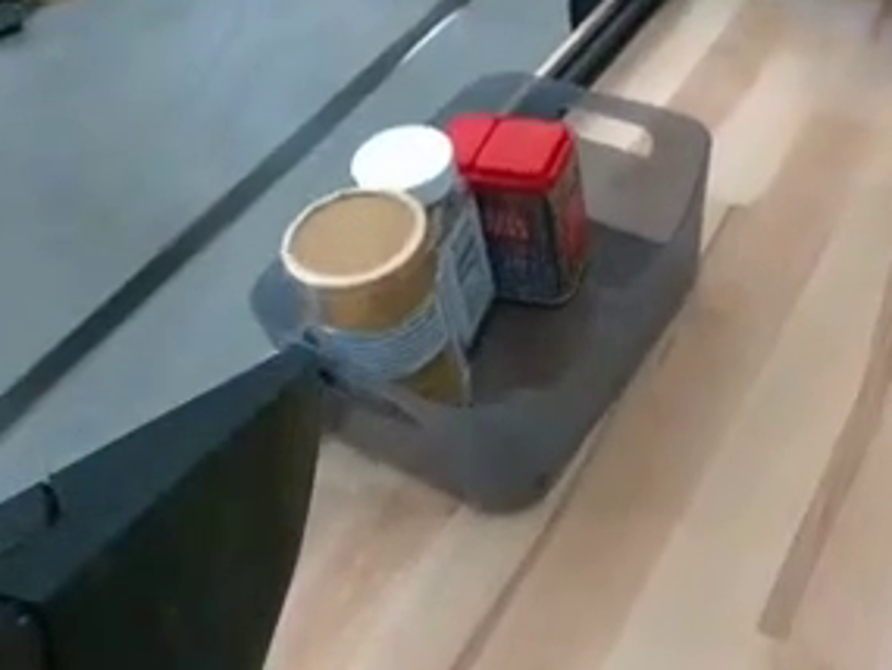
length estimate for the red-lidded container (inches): 3.7
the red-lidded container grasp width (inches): 1.9
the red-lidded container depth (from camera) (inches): 18.7
